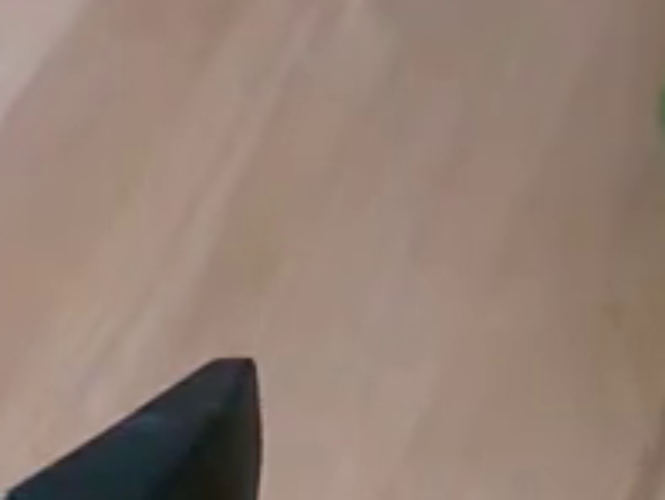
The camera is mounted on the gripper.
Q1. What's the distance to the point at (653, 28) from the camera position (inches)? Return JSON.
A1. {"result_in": 10.8}

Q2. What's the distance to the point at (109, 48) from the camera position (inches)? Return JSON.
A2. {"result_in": 11.9}

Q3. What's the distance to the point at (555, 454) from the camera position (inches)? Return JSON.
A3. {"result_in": 9.2}

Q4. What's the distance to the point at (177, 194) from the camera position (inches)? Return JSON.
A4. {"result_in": 11.0}

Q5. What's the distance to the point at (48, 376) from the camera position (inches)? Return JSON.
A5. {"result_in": 10.4}

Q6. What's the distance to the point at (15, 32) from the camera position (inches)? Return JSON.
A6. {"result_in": 12.3}

